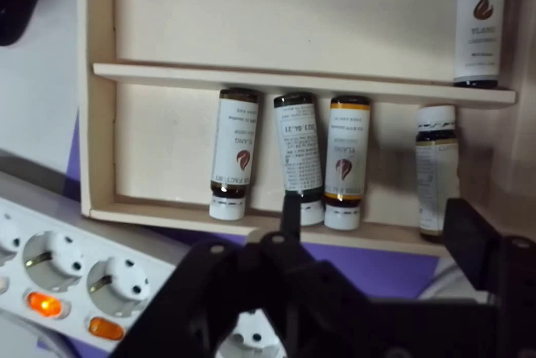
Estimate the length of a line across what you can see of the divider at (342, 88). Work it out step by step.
Actual size ≈ 24.2 cm
Endpoints: (93, 72), (516, 100)
Size in the image = √((516 − 93)² + (100 − 72)²) = 424 px
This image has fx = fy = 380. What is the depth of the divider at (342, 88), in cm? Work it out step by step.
Depth = focal length × actual size / size in the image = 380 × 24.2 / 424 = 21.7 cm
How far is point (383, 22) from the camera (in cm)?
22.9
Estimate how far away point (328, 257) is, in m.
0.254
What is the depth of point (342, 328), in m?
0.077
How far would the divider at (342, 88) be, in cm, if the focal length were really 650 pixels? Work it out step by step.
Depth = focal length × actual size / size in the image = 650 × 24.2 / 424 = 37.1 cm
